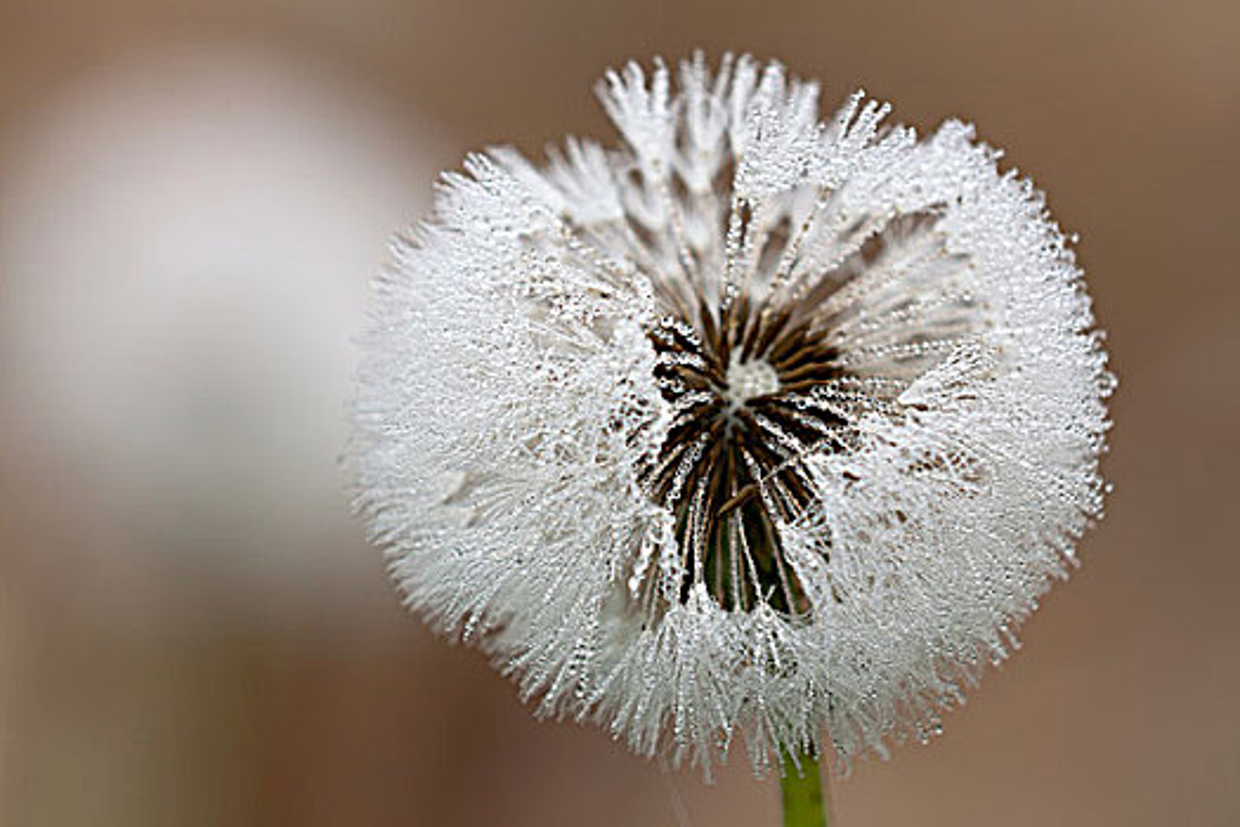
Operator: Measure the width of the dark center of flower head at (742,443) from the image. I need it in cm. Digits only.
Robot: 0.9
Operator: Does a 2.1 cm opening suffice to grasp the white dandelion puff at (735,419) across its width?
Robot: Nope.
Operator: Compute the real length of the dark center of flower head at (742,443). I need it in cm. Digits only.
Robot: 1.7
